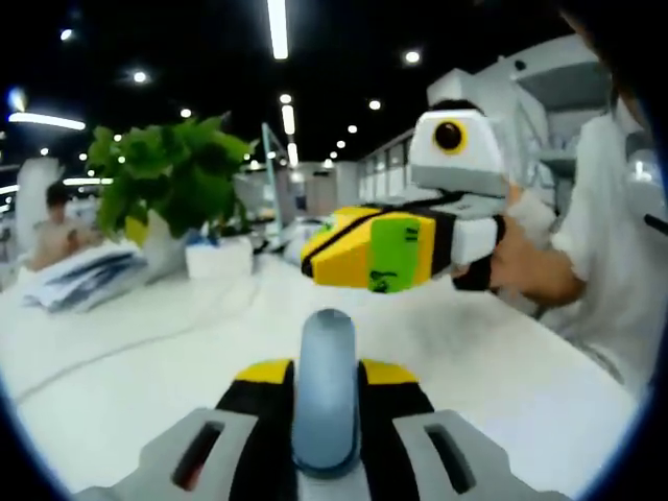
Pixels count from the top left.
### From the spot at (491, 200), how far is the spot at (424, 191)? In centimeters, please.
roughly 5.4 centimeters

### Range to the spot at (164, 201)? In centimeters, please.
roughly 22.9 centimeters

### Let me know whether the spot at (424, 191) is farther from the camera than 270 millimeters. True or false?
false

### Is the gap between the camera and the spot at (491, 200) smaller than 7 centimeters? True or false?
false

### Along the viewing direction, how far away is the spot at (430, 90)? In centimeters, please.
roughly 224.1 centimeters

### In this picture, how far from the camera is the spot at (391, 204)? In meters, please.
roughly 0.131 meters

